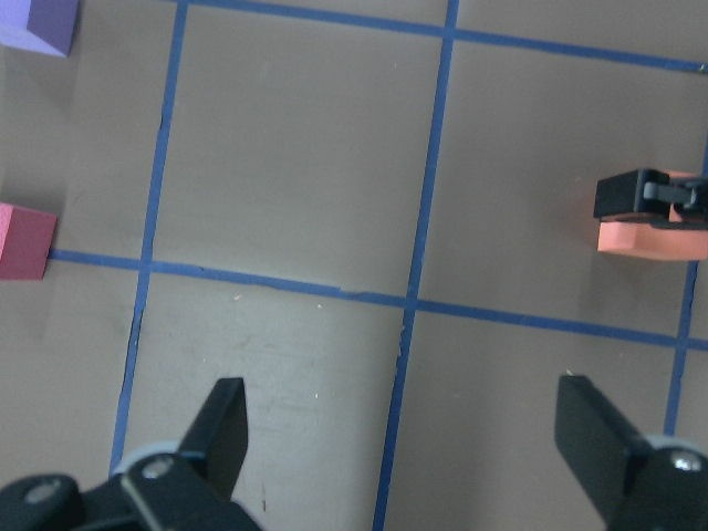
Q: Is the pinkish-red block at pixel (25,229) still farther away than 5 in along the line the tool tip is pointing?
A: yes
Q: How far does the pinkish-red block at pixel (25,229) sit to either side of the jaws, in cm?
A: Around 29.7 cm to the left.
